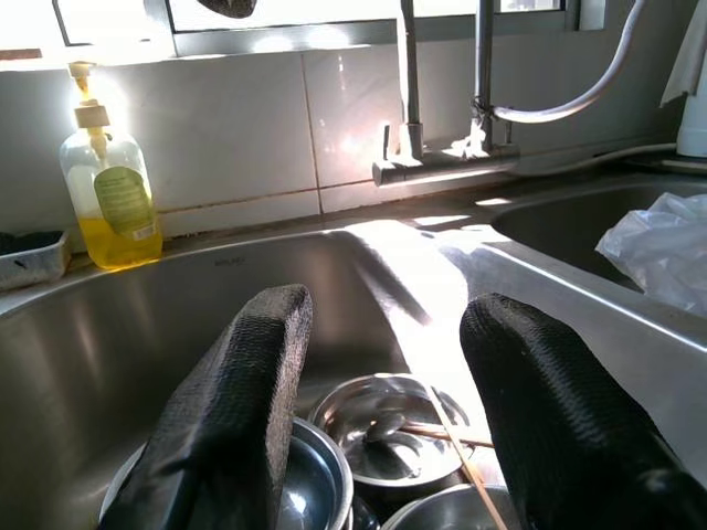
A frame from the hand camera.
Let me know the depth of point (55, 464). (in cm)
36 cm.
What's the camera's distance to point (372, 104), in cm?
53 cm, roughly.
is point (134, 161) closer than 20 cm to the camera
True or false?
False
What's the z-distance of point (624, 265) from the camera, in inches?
13 in, roughly.
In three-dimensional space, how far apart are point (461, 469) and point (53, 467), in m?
The distance is about 0.34 m.
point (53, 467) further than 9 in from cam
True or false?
True
